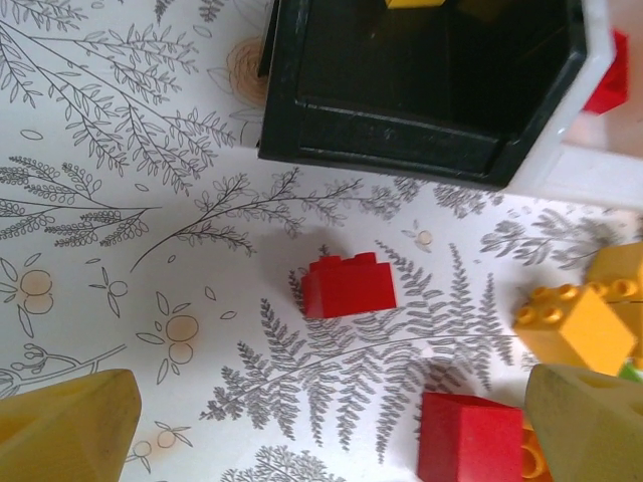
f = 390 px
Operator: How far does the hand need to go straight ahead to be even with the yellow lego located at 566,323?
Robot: 79 millimeters
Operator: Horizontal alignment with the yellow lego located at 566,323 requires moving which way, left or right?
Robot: right
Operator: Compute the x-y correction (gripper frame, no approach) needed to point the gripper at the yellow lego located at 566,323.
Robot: right by 112 millimeters / down by 43 millimeters
